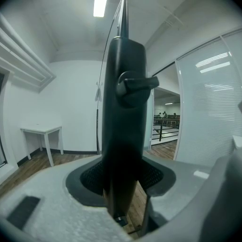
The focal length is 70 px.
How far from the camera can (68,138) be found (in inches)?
60.02

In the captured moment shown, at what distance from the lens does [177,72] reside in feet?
3.629

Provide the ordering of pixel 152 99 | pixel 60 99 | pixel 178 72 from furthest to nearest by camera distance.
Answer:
pixel 152 99, pixel 60 99, pixel 178 72

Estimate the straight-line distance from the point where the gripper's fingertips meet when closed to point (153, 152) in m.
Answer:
2.225

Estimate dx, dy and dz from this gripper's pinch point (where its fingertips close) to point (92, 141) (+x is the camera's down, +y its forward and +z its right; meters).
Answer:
(0.467, 1.574, -0.724)

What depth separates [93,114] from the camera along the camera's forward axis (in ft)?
5.386

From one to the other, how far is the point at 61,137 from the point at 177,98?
17.414 feet

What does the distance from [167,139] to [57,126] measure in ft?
12.364

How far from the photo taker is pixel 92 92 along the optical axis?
159.4 cm

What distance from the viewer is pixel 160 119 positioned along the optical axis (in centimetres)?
264.1

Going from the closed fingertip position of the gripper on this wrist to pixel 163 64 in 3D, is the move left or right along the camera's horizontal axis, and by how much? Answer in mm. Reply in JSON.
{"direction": "right", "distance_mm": 1168}

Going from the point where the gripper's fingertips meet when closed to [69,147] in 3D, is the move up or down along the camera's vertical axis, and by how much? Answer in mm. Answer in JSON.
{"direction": "down", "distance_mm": 641}

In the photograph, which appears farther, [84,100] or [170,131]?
[170,131]

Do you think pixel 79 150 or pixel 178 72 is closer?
pixel 178 72

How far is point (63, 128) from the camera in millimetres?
1474

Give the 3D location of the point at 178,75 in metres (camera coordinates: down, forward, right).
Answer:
(-0.962, 1.109, 1.217)

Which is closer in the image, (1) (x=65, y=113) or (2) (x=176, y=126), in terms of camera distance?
(1) (x=65, y=113)

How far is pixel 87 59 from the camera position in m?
1.471

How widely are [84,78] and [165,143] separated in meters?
3.473

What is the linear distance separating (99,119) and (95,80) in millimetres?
992

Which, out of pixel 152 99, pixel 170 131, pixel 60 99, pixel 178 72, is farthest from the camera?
pixel 170 131

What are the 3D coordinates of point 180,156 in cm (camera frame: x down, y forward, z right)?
(72.6, 110.6, 120.4)

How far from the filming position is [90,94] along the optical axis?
1580 mm

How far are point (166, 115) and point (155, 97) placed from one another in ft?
3.672

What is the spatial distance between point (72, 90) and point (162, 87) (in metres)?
2.879

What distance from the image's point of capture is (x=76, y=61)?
1.397m

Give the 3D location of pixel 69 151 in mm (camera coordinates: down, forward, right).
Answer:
(801, 1542, -1345)
